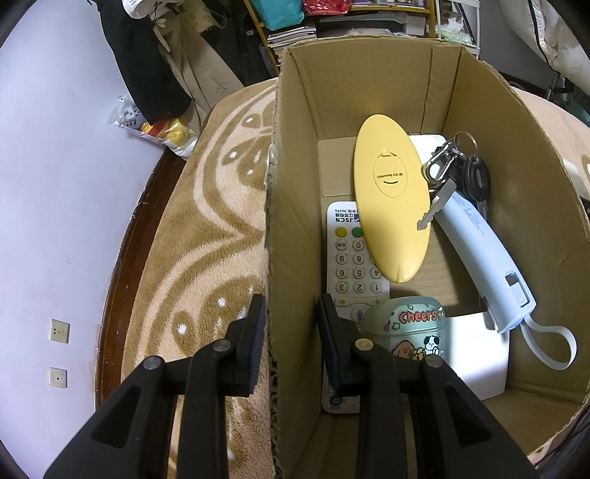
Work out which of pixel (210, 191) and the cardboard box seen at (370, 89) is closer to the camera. The cardboard box seen at (370, 89)
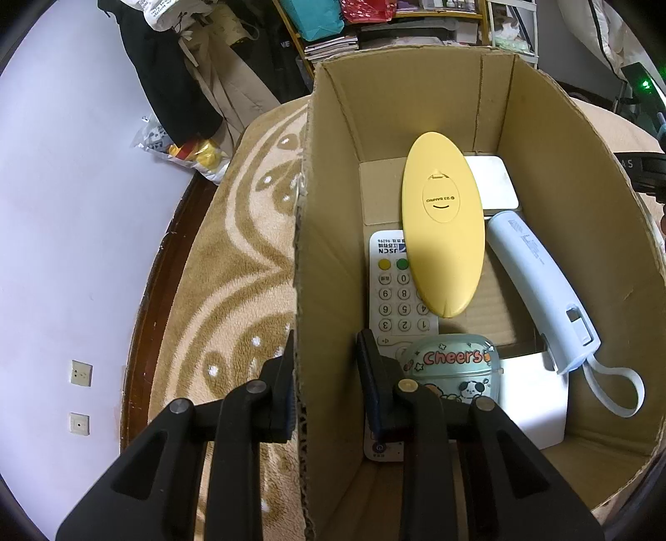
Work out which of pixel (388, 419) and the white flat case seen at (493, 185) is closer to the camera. Pixel (388, 419)
